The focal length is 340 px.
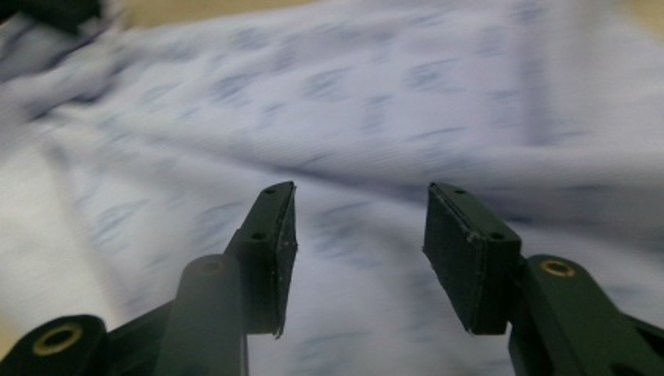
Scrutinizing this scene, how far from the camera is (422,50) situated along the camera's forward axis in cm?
20.3

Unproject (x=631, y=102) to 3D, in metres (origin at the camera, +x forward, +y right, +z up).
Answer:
(0.154, 0.137, 0.039)

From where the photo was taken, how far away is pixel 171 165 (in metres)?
0.199

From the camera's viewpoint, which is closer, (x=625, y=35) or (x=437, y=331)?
(x=437, y=331)

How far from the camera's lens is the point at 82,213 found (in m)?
0.200

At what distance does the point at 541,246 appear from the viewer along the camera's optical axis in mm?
120

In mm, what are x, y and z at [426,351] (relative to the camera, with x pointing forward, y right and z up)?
(121, 34, -59)

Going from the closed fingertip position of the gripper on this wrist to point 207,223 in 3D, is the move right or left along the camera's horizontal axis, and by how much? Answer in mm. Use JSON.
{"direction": "left", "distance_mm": 73}

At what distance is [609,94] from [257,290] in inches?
7.17

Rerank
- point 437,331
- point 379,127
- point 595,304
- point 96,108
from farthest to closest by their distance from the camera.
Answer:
1. point 96,108
2. point 379,127
3. point 437,331
4. point 595,304

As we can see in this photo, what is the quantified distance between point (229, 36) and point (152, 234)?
15.6 cm

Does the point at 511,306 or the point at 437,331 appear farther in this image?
the point at 437,331

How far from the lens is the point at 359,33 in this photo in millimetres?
224

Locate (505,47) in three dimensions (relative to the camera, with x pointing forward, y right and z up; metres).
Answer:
(0.190, 0.098, 0.079)

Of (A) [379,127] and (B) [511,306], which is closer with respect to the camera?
(B) [511,306]

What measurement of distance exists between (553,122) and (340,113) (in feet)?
0.339

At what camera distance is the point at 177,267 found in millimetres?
165

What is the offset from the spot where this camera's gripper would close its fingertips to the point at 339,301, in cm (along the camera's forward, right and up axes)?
(2.6, -0.6, -4.0)

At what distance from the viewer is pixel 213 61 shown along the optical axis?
9.55 inches

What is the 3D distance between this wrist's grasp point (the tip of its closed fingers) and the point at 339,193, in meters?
0.052

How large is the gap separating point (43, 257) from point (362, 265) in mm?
179

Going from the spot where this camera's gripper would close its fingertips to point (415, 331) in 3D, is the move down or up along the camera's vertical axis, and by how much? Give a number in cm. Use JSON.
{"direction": "down", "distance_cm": 4.7}

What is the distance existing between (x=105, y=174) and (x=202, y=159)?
71 mm

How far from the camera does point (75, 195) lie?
21.0 centimetres

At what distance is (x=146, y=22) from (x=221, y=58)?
12.4 cm

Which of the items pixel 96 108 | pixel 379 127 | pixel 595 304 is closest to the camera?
pixel 595 304

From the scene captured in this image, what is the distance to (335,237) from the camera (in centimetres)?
15.4
